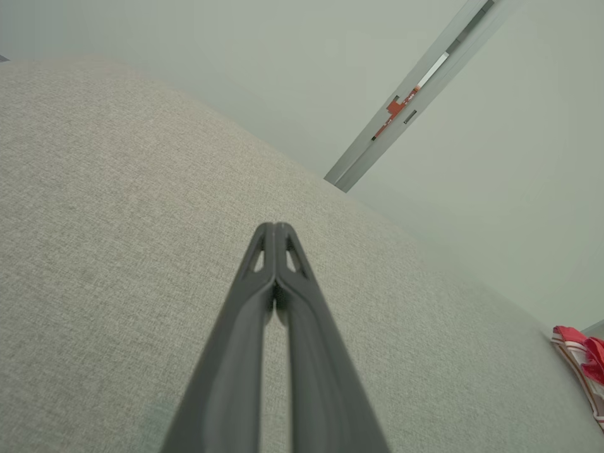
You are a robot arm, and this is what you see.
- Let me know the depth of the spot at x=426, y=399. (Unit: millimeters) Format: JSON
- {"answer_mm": 268}
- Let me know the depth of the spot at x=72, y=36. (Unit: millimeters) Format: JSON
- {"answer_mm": 632}
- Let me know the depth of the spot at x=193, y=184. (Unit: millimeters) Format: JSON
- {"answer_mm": 275}
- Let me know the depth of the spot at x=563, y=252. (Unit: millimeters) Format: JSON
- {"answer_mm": 910}
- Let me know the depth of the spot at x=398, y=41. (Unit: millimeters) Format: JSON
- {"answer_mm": 628}
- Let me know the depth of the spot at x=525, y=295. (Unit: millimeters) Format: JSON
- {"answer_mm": 1014}
